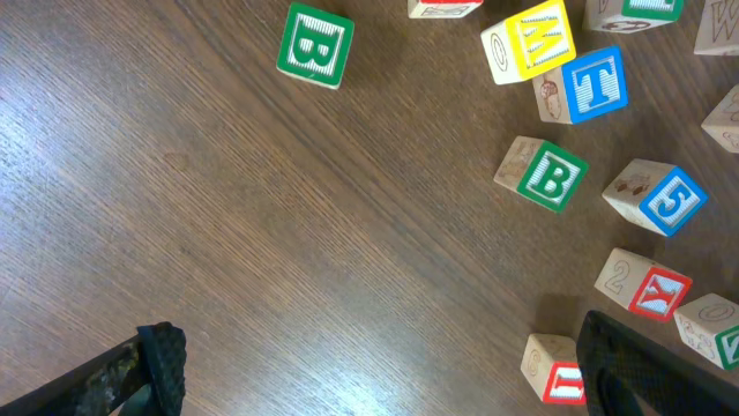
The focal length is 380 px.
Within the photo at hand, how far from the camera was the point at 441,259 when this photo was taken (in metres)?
0.237

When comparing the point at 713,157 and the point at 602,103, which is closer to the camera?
the point at 602,103

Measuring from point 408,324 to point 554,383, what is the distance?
9.7 cm

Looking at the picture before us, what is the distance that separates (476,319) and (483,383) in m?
0.052

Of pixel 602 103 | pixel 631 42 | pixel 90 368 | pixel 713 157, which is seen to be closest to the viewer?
pixel 90 368

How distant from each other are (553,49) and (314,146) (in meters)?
0.132

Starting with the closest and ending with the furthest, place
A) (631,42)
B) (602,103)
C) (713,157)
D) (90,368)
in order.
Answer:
(90,368)
(602,103)
(631,42)
(713,157)

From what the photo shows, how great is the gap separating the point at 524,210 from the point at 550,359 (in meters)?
0.094

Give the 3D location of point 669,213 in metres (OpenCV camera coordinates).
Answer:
(0.167, 0.002, 0.207)

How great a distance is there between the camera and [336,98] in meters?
0.208

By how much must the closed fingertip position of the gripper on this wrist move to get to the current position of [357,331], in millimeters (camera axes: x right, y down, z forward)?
(-7, 47, 151)

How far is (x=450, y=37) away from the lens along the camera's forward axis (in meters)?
0.204

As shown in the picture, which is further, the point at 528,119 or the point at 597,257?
the point at 597,257

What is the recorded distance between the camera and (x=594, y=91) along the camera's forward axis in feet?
0.611

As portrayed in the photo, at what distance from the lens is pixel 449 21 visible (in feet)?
0.661

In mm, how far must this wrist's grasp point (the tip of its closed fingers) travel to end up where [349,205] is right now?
134

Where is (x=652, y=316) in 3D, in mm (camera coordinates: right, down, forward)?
(171, 65, 224)

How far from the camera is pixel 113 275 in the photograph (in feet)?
0.738

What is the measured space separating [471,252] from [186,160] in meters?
0.179

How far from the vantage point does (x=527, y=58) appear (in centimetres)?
18.0

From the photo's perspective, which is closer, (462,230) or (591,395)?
(591,395)

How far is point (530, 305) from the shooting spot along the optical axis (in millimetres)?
251

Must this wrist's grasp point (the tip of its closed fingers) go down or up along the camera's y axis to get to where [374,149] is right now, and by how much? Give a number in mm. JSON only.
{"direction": "up", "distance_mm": 68}

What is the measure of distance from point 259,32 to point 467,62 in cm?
11.3

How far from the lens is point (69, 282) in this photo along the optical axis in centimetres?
22.4

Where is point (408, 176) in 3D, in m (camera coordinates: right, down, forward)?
(0.023, -0.019, 0.222)

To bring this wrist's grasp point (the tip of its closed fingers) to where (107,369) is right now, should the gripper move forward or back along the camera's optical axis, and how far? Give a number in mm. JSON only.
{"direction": "back", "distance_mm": 27}
